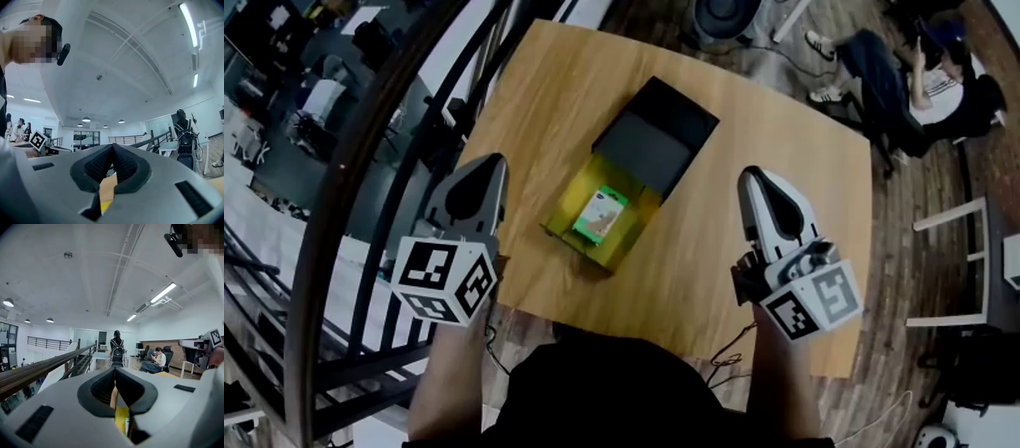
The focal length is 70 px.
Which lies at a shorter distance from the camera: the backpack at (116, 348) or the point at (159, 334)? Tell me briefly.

Looks like the backpack at (116, 348).

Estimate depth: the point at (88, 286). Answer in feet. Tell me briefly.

Maybe 7.8 feet.

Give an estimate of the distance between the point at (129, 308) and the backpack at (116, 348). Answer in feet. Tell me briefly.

They're about 10.8 feet apart.

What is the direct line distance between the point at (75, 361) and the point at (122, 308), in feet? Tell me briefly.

Best guess: 13.2 feet.

